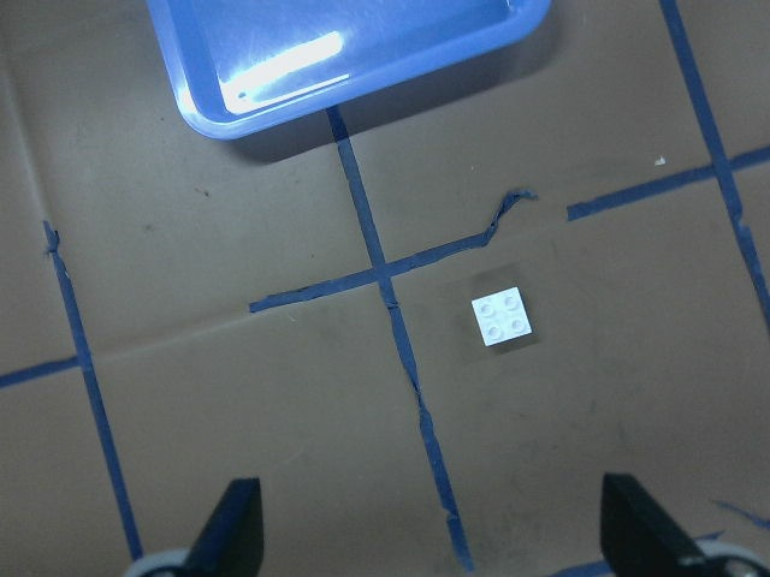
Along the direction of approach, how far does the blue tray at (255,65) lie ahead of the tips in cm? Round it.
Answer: ~27 cm.
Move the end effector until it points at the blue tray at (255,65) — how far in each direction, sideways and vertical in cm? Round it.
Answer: Left: 11 cm / up: 19 cm.
